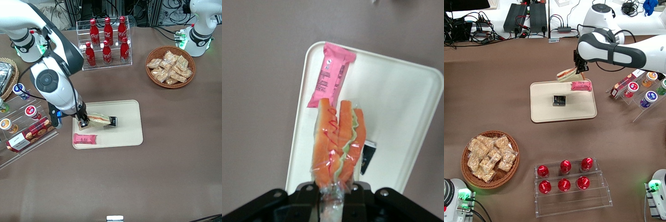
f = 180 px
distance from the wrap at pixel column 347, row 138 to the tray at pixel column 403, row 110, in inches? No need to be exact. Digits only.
10
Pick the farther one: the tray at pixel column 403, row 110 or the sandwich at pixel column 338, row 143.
tray
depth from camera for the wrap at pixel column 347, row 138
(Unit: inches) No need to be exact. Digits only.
6
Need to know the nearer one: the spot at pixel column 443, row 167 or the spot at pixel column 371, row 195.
spot at pixel column 371, row 195
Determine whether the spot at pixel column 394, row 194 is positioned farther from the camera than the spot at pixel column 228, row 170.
No.
